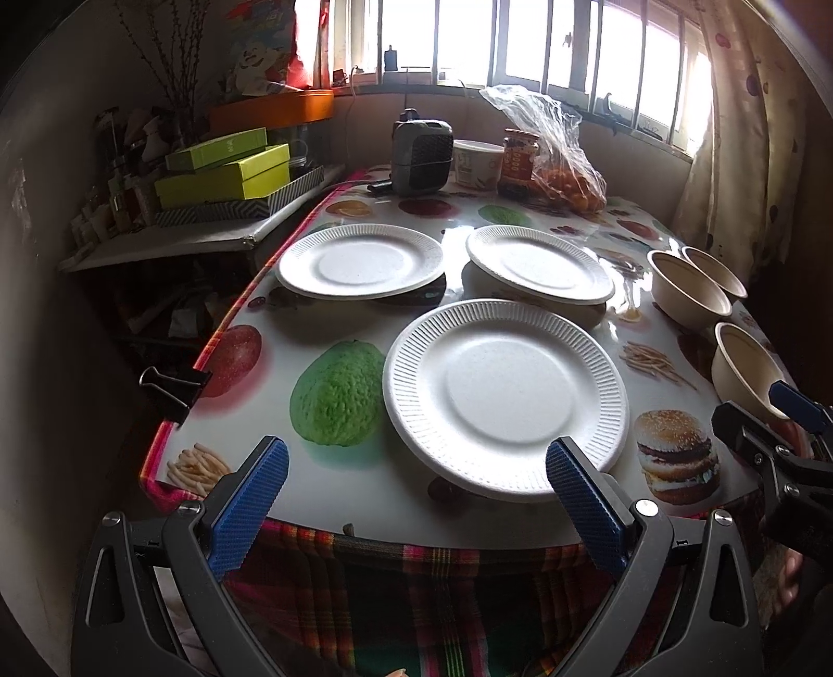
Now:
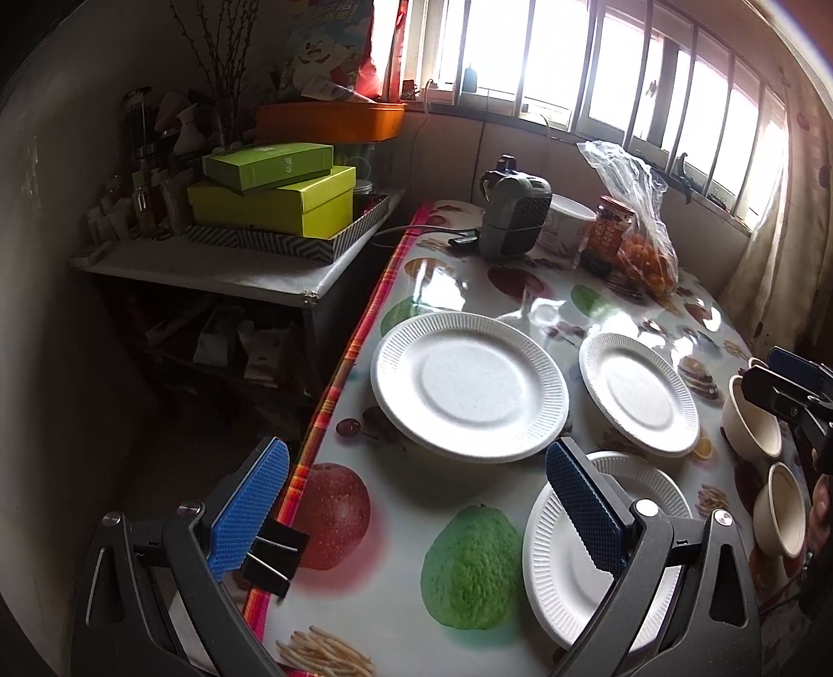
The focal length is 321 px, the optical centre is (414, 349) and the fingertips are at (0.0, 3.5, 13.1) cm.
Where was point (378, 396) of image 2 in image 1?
[277, 273]
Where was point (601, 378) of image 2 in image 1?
[493, 255]
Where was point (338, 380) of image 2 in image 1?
[257, 278]
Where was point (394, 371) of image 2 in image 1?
[295, 260]
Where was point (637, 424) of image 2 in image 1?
[533, 284]
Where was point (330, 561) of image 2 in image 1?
[223, 389]
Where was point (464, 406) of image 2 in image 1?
[349, 275]
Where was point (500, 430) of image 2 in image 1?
[377, 285]
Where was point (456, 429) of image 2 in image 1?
[340, 288]
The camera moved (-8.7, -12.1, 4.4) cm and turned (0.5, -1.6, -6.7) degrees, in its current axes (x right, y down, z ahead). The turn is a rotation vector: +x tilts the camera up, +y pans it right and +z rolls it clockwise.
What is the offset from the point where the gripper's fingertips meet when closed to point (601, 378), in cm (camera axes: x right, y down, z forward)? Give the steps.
In image 1: (493, 255)
Lens distortion: too large to triangulate
Estimated depth: about 29.0 cm
Right of the camera: about 19.2 cm
Down from the camera: about 2.9 cm
Offset = (right, down, depth) - fingertips = (19.2, 2.9, 29.0) - (0.0, 3.5, 13.1) = (19.2, -0.6, 15.9) cm
Would closing now pinch that exact spot? no
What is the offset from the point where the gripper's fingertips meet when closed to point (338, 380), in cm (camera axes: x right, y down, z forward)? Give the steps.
In image 1: (257, 278)
Lens distortion: too large to triangulate
Estimated depth: about 27.6 cm
Right of the camera: about -6.7 cm
Down from the camera: about 2.7 cm
Offset = (right, down, depth) - fingertips = (-6.7, 2.7, 27.6) - (0.0, 3.5, 13.1) = (-6.7, -0.8, 14.5) cm
Would closing now pinch that exact spot? no
